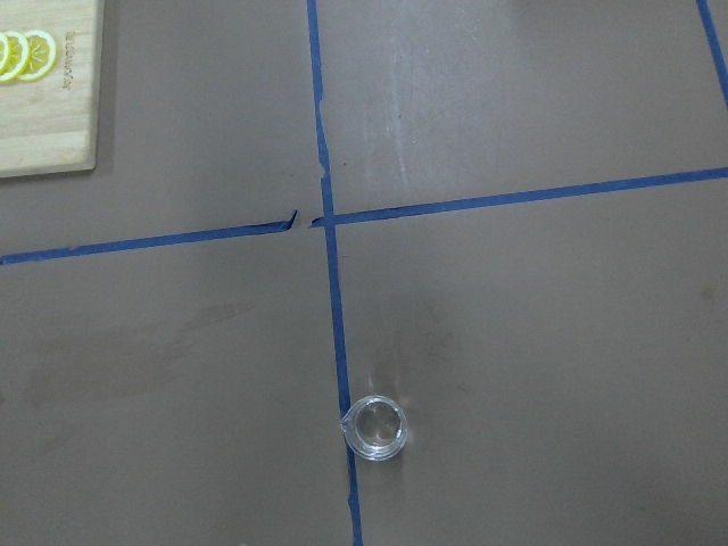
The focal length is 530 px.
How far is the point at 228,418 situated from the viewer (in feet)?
1.577

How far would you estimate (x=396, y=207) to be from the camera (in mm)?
511

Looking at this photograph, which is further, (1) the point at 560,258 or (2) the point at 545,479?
(1) the point at 560,258

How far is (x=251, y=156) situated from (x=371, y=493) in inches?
13.42

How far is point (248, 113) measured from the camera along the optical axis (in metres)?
0.544

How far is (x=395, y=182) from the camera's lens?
51.7cm

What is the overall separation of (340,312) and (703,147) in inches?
14.99

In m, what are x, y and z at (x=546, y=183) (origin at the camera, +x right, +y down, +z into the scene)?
(0.174, -0.084, 0.505)

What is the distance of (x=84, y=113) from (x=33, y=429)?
12.40 inches

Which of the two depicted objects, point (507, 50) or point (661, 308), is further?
point (507, 50)

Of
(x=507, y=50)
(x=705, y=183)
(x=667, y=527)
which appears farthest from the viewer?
(x=507, y=50)

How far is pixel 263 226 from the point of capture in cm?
51.7

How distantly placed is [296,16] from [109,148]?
0.792 feet

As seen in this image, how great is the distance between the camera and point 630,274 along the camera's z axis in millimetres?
482

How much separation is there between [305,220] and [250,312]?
0.339 ft

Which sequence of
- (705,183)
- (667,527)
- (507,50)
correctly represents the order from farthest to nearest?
(507,50), (705,183), (667,527)

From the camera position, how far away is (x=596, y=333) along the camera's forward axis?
473 mm

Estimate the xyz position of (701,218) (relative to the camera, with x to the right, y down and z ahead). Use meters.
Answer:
(0.312, -0.049, 0.488)

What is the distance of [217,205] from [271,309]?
0.396ft

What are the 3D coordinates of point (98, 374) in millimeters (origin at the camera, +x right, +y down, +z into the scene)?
(-253, 98, 498)

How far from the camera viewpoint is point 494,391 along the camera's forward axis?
18.45 inches

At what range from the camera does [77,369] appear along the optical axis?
1.641 ft

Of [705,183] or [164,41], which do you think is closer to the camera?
[705,183]
